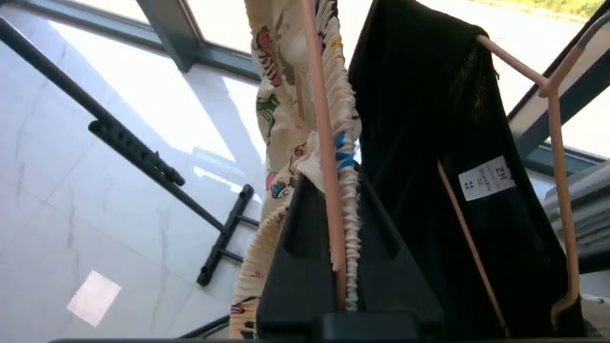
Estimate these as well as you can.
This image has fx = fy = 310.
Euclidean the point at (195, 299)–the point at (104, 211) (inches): 18.4
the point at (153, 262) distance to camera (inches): 40.5
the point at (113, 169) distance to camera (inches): 45.2
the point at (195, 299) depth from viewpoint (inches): 38.5
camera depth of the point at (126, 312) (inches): 38.7
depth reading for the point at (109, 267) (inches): 40.8
